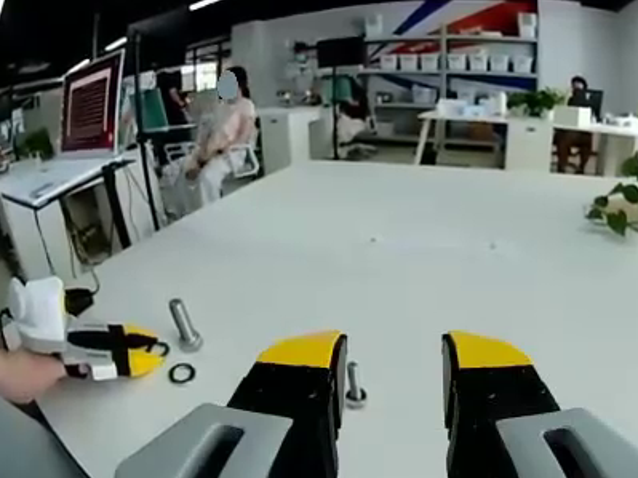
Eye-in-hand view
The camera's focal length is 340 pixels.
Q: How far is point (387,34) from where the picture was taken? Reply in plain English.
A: The depth is 15.7 feet.
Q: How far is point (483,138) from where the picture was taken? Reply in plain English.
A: The depth is 13.6 feet.
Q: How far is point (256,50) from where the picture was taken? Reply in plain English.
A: The depth is 19.0 feet.
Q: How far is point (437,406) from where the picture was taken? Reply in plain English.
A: The depth is 0.9 feet.
